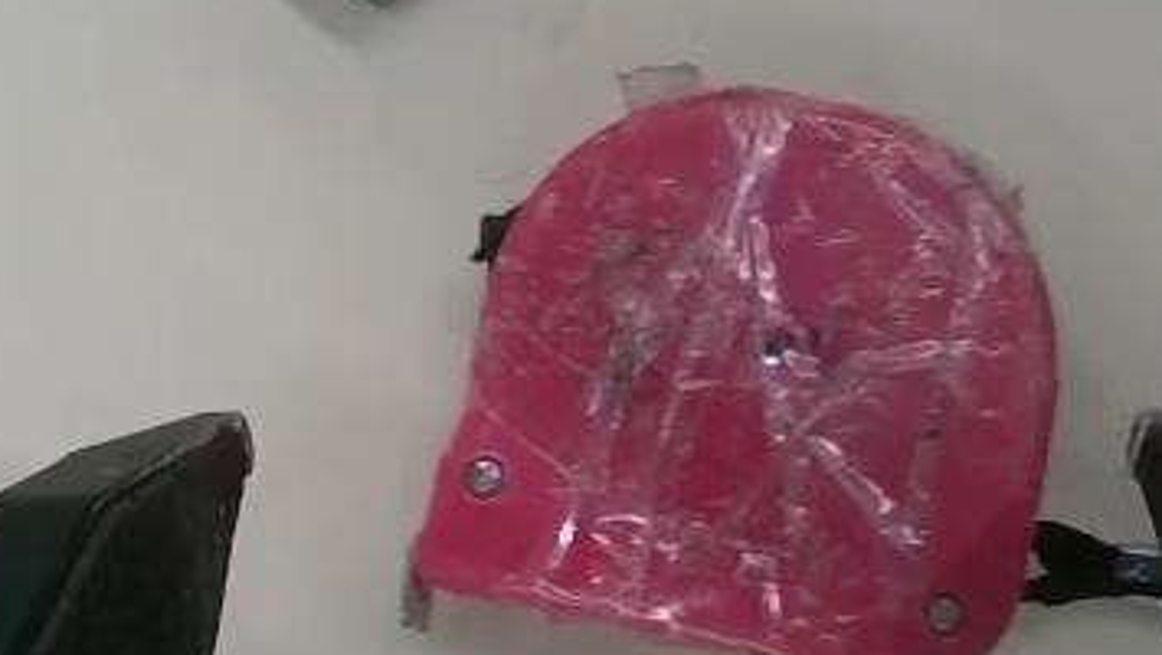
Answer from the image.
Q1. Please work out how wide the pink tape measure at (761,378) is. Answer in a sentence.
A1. The physical width of the pink tape measure at (761,378) comes out to 2.3in.

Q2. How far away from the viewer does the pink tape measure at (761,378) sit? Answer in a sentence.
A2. The range from the camera to the pink tape measure at (761,378) is 5.0in.

